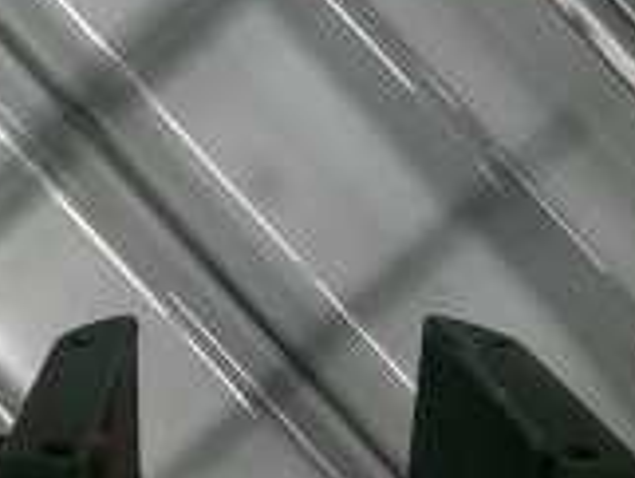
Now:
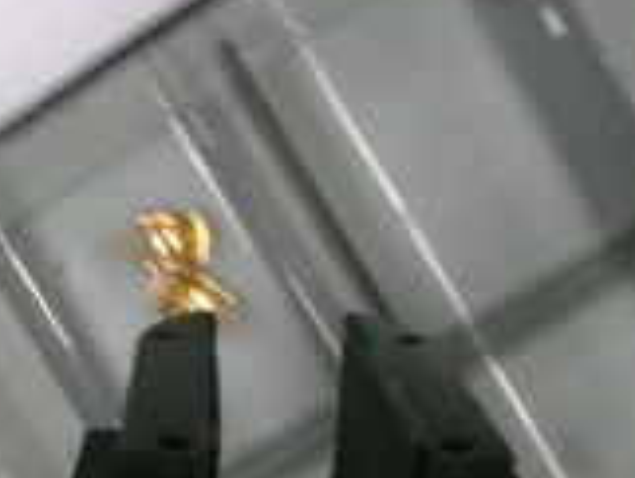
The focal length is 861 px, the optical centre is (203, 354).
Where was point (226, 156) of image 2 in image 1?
out of view
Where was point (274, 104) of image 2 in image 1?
out of view
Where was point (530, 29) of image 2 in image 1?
out of view
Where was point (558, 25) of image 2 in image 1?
out of view
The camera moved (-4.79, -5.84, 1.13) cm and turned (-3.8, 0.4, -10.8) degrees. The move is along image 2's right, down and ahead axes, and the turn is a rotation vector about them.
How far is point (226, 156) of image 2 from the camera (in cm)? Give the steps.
In image 1: out of view, so can't triangulate
Depth by eye ≈ 14.8 cm
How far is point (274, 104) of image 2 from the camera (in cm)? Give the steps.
In image 1: out of view, so can't triangulate
Depth by eye ≈ 14.7 cm
